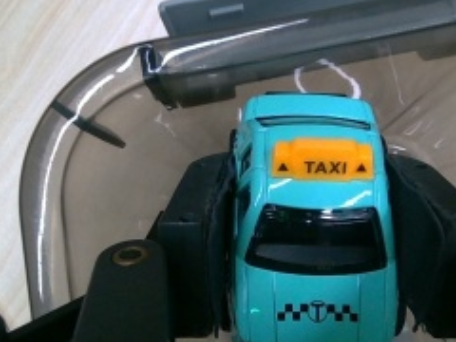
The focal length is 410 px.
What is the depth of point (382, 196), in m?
0.091
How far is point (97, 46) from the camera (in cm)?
23.0
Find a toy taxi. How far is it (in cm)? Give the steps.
Pixel: (314, 272)
Edges: (234, 229), (392, 229)
Size in the image = 392 - 234 = 158 px
Physical size ~ 3.4 cm
Depth = focal length * physical size / size in the image = 410 * 3.4 / 158 = 8.8 cm
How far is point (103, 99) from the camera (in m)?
0.099
